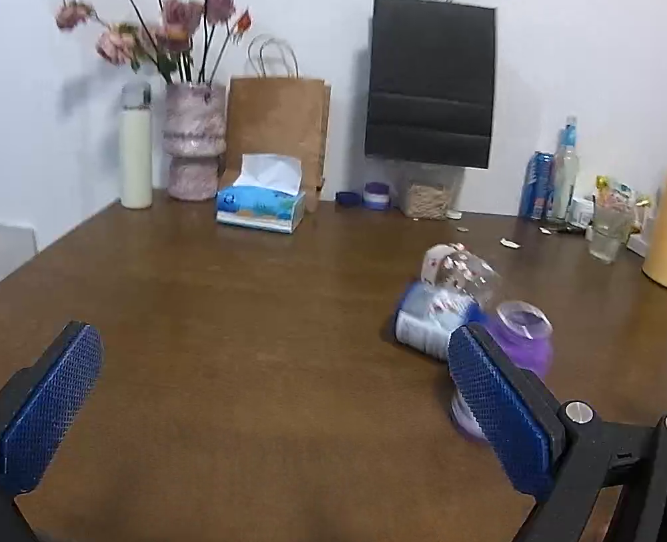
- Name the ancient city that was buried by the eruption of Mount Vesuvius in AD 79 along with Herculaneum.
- Pompeii
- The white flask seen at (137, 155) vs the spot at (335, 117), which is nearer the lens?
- The white flask seen at (137, 155).
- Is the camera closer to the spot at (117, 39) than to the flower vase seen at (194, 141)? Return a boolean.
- True
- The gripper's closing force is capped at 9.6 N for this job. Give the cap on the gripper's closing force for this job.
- 9.6 N
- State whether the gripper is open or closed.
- The gripper is open.
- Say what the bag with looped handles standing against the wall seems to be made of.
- Brown paper
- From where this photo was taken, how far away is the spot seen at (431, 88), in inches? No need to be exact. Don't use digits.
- Twenty-eight inches.
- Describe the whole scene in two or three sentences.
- A gripper with blue textured pads reaches over a brown tabletop, with a few containers clustered near its right finger. Along the white wall at the back are a vase of pinkish flowers, a pale bottle, a paper bag, a pack of tissues and a black panel. More cans, bottles and a clear glass stand toward the right.
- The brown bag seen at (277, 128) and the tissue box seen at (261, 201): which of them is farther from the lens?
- The brown bag.
